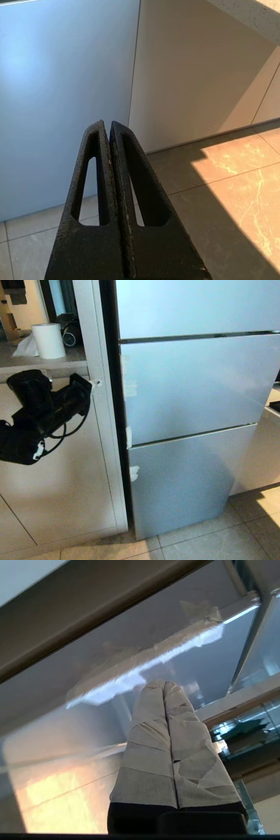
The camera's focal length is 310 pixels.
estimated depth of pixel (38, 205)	43.9 inches
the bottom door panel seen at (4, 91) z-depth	29.3 inches
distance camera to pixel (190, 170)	54.9 inches
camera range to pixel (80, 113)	35.7 inches
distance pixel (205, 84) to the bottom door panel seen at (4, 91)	27.8 inches
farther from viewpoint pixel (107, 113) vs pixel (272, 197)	Pixel (272, 197)
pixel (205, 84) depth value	45.9 inches
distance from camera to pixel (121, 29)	30.9 inches
